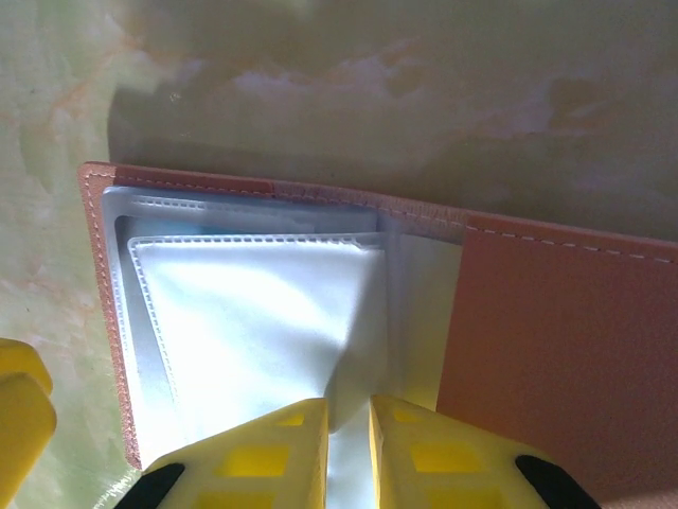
(1) camera to the card holder at (551, 339) distance pls
Solution: 72 mm
(2) Estimate the distance that separates the card holder at (551, 339) and the point at (307, 76).
Solution: 68 mm
(3) Does the camera see the point at (248, 334) from a shorter distance than the point at (565, 171)?
Solution: no
